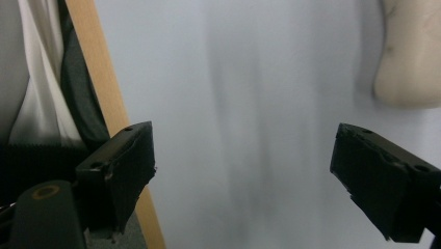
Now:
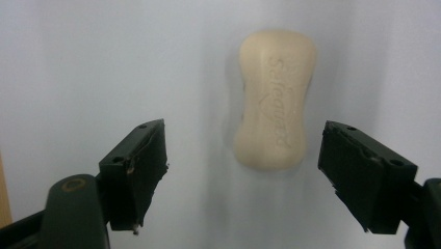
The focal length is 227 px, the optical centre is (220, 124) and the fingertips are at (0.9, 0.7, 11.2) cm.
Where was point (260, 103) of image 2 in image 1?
[424, 25]
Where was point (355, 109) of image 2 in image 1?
out of view
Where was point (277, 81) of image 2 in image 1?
out of view
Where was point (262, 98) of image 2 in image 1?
[429, 16]
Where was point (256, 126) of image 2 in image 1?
[417, 54]
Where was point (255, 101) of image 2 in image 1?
[413, 25]
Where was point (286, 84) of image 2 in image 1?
out of view
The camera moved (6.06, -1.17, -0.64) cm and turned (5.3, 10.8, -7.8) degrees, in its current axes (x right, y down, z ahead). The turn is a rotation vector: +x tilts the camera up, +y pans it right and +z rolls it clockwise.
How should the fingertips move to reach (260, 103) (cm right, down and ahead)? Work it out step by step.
Match in image 1: (424, 25)
Lens distortion: small
Corrected for the turn = (424, 25) rotated by (-5.3, -10.8, 7.8) degrees = (361, 81)
Disparity in x = 361 − 260 = 101 px
Pixels from centre = 361 − 220 = 141 px
Depth = (focal length × move right − pixels from centre × move ahead) / disparity = (227 × 6.06 − 141 × (-0.64)) / 101 = (1375.62 − (-90.24)) / 101 = 1465.86 / 101 = 14.5 cm
Right of the camera = (x − centre x) × depth / focal length = (260 − 220) × 14.5 / 227 = 2.6 cm
Down from the camera = (y − centre y) × depth / focal length = (103 − 124) × 14.5 / 227 = -1.3 cm
Offset = (right, down, depth) − fingertips = (2.6, -1.3, 14.5) − (0.9, 0.7, 11.2) = (1.7, -2.0, 3.3) cm
Between the fingers? no
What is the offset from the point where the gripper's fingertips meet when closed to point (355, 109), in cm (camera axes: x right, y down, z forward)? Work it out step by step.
Match in image 1: out of view, so can't triangulate
Estimated depth ≈ 17.6 cm
Right of the camera = (x − centre x) × depth / focal length = (355 − 220) × 17.6 / 227 = 10.5 cm
Down from the camera = (y − centre y) × depth / focal length = (109 − 124) × 17.6 / 227 = -1.2 cm
Offset = (right, down, depth) − fingertips = (10.5, -1.2, 17.6) − (0.9, 0.7, 11.2) = (9.6, -1.9, 6.4) cm
Between the fingers? no
